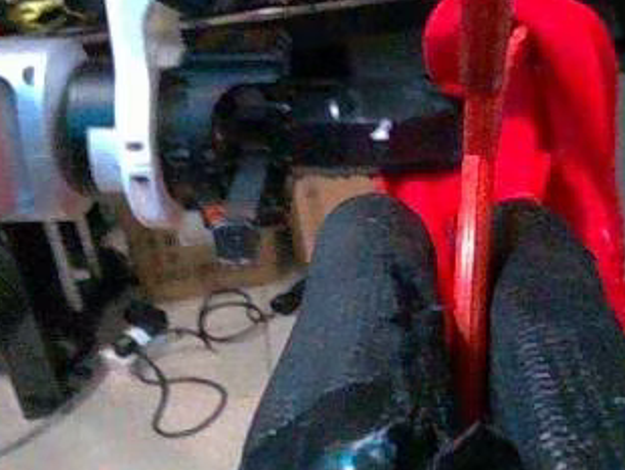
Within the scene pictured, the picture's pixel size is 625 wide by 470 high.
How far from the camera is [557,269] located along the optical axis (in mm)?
74

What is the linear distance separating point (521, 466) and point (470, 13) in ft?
0.123

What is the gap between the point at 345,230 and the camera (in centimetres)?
8.1

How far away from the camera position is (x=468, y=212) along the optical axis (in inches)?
2.93

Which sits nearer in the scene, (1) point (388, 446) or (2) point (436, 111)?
(1) point (388, 446)

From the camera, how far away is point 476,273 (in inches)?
2.90

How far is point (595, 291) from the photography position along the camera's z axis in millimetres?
73

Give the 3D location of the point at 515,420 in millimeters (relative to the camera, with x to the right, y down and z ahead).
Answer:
(16, 14, 62)

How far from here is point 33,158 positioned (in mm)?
275

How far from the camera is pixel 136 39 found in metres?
0.254

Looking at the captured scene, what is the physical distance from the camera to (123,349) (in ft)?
4.992

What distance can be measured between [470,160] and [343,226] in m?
0.015

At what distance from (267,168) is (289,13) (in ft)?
3.128

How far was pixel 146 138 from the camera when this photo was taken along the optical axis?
26.0cm

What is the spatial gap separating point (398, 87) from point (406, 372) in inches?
8.02

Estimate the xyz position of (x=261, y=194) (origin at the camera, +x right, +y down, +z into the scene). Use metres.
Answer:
(-0.016, -0.013, 0.259)

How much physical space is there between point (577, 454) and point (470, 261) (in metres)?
0.021

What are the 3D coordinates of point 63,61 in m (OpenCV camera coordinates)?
(-0.083, -0.059, 0.273)
